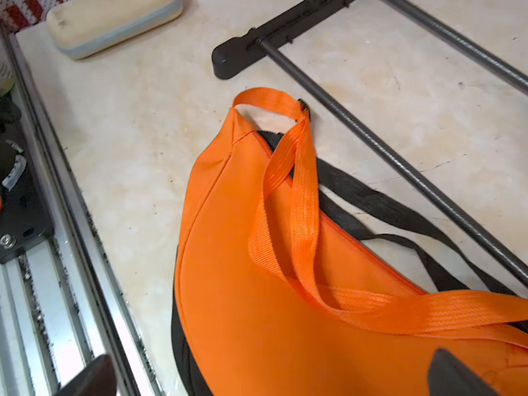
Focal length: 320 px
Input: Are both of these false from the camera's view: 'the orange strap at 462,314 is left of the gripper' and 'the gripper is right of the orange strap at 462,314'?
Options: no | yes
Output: yes
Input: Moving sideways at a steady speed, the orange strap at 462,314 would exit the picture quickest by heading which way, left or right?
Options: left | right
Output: right
